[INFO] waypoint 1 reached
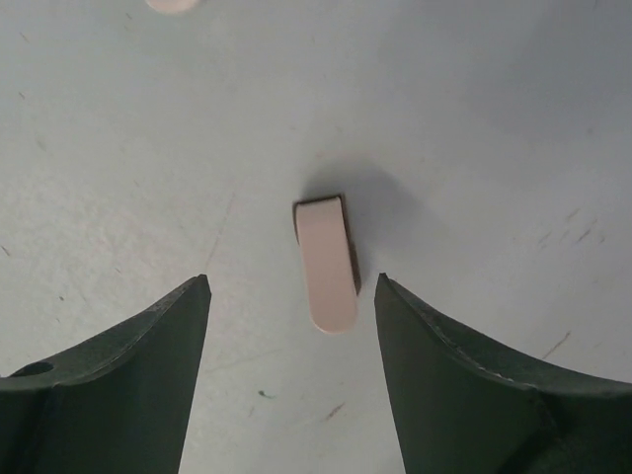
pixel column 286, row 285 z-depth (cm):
25.1
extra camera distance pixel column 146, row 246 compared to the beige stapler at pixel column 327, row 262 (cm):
5.0
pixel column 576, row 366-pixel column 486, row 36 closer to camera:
pixel column 486, row 36
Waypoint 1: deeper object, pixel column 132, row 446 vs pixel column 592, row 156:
pixel column 592, row 156
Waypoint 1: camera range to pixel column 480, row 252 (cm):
23.7
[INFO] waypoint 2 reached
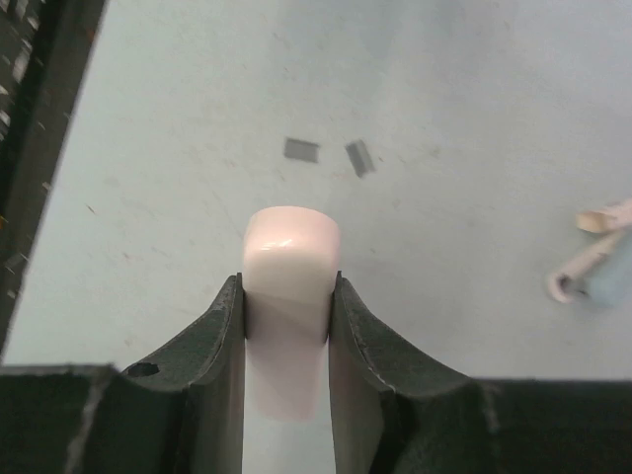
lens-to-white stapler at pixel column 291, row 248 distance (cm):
11.6
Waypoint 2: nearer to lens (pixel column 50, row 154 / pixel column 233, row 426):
pixel column 233, row 426
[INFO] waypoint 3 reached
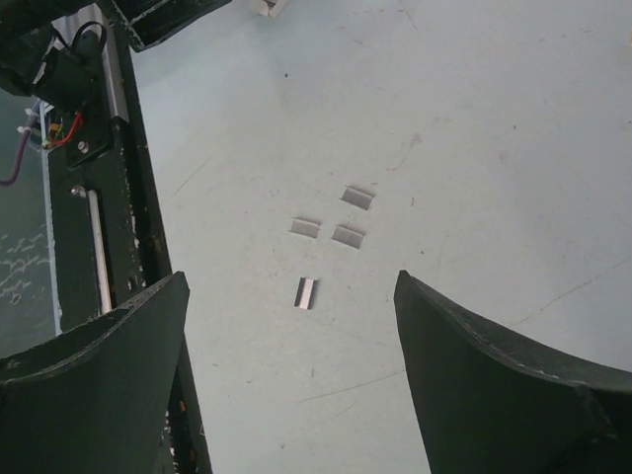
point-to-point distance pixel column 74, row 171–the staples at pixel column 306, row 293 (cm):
34.7
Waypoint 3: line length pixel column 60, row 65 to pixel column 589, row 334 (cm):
58.2
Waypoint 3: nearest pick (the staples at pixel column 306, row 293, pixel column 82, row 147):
staples at pixel column 306, row 293
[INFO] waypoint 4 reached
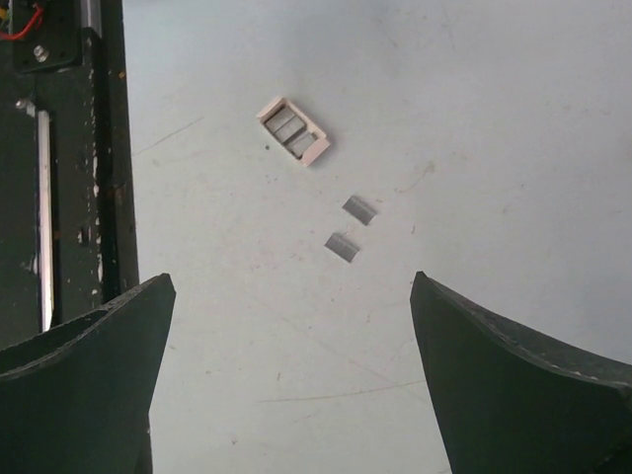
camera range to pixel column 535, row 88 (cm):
37.6
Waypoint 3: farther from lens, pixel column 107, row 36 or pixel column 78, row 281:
pixel column 107, row 36
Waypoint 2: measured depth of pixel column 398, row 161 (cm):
35.0
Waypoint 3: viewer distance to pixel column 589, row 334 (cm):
29.4
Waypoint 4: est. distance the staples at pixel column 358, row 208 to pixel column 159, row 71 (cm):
23.8
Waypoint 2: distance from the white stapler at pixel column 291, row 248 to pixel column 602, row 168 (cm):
43.3
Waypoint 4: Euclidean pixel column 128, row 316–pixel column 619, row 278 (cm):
37.1
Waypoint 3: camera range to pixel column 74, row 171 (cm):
51.0
